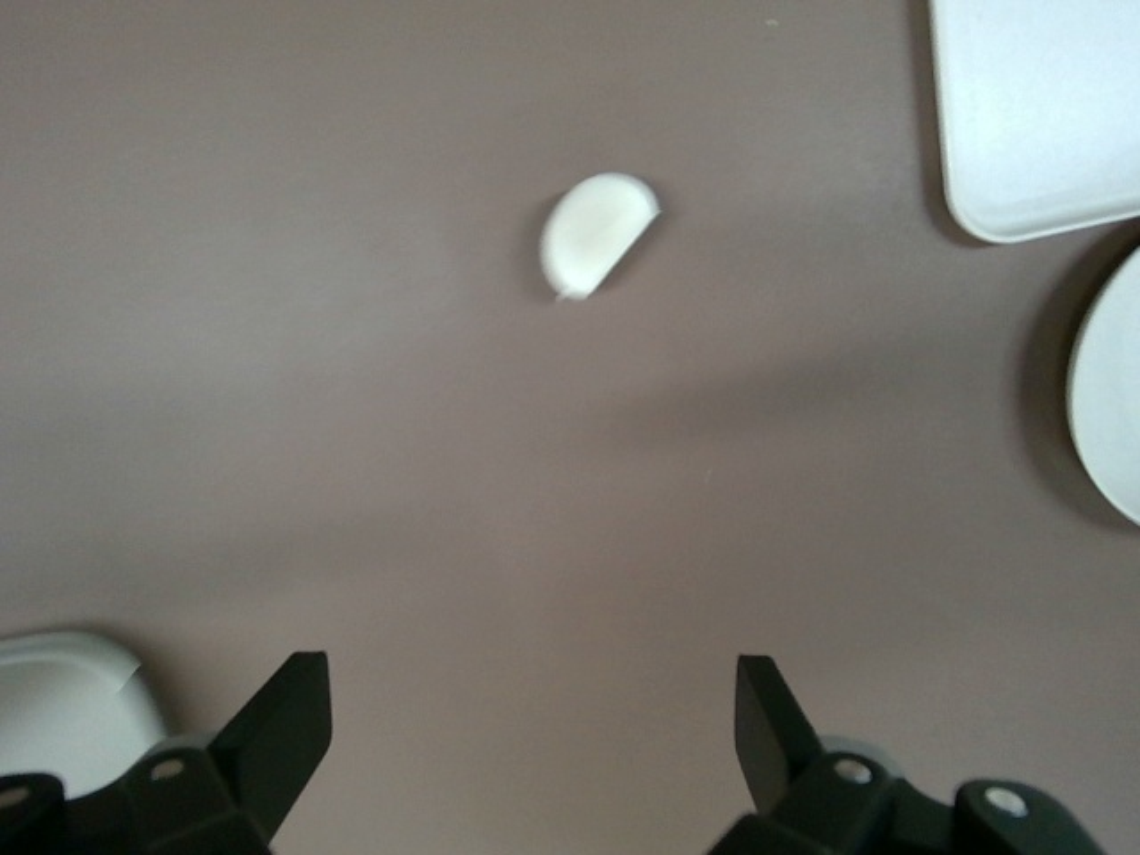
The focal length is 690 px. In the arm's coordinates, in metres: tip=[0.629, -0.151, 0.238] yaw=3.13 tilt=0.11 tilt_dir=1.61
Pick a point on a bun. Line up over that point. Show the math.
Bun: at (595, 234)
Going straight down, the gripper lands at: (555, 460)
Gap right in the image ≈ 0.024 m
Gap up in the image ≈ 0.124 m
Image right, in the arm's axes = (cos(yaw), sin(yaw)) = (cos(3.13), sin(3.13)) = (-1.000, 0.012)
Image up, in the arm's axes = (-sin(yaw), cos(yaw)) = (-0.012, -1.000)
Move = gap right × image right + gap up × image up = 0.024 × (-1.000, 0.012) + 0.124 × (-0.012, -1.000) = (-0.025, -0.124) m
Goal = tip + move = (0.629, -0.151) + (-0.025, -0.124) = (0.604, -0.275) m
Distance to move = √((-0.025)² + (-0.124)²) = 0.126 m
Already lined up (within 0.02 m)? 0.126 ≥ 0.02, so no
